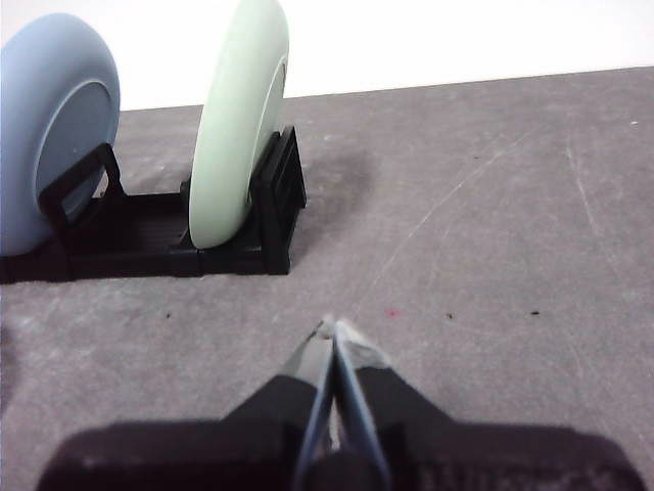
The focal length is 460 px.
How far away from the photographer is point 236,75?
0.267 metres

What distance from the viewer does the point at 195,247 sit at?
33.9cm

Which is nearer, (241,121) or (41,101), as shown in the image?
(241,121)

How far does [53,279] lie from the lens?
38.0 centimetres

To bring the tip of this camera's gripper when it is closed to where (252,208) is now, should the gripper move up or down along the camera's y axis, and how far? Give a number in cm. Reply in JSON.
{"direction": "up", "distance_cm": 5.2}

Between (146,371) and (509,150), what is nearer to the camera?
(146,371)

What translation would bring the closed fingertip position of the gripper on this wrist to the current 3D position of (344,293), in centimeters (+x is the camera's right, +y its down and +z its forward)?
(0.7, 0.9, 19.8)

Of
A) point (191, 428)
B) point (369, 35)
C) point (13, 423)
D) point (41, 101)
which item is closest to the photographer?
point (191, 428)

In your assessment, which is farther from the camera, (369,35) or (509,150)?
(369,35)

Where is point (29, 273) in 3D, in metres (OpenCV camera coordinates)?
(-0.252, 0.024, 0.381)

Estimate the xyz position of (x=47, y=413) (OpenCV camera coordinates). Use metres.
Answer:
(-0.167, 0.099, 0.269)

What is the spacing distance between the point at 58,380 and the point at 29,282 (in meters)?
0.135

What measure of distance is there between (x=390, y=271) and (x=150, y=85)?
0.610m

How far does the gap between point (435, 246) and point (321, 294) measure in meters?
0.103

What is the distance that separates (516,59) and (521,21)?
5.3 centimetres

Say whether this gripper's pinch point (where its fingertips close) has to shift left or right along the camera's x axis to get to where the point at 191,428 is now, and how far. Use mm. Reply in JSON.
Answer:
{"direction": "left", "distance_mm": 18}

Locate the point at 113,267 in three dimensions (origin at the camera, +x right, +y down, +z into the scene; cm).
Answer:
(-17.8, 1.9, 37.3)

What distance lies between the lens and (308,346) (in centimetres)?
11.1

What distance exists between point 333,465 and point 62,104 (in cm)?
33.6

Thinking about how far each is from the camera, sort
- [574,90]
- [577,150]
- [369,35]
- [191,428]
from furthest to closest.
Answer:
[369,35] > [574,90] > [577,150] > [191,428]

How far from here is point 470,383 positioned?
256mm

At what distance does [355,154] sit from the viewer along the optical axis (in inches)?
21.11

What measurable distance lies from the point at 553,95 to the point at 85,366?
62.2 centimetres

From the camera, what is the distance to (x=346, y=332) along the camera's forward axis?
0.394 ft

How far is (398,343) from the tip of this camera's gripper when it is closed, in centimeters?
16.1

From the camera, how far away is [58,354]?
1.015 feet

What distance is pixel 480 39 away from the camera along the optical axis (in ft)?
2.260
